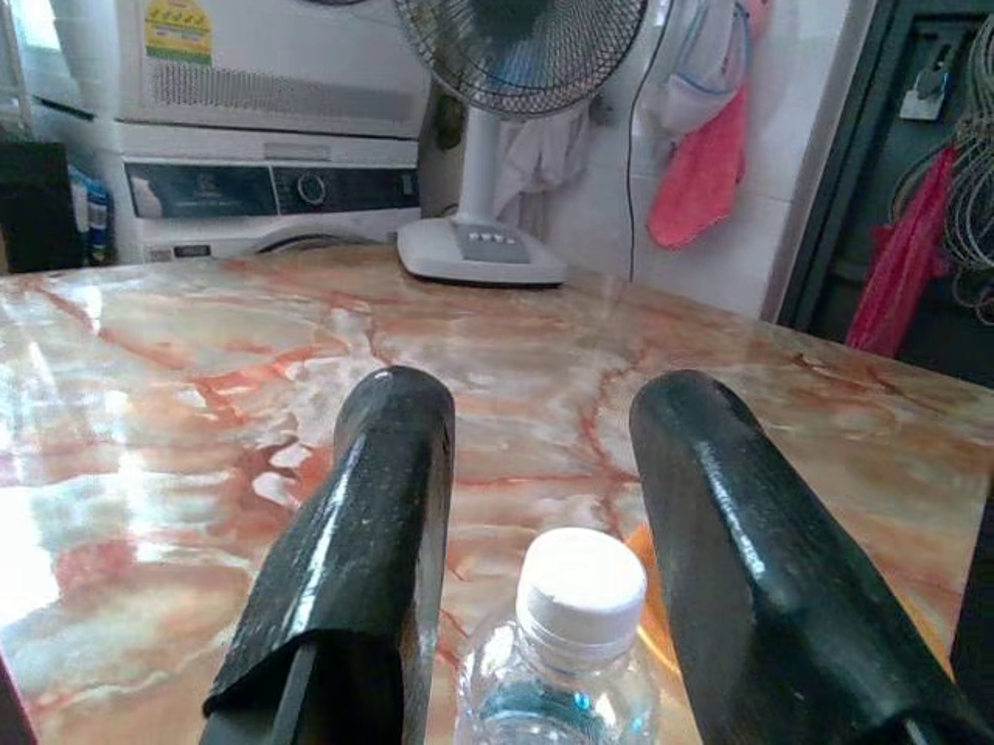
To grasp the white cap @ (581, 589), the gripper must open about 2.9 cm.
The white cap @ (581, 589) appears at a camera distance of 14.6 cm.
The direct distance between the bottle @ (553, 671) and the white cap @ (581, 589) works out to 2.2 cm.
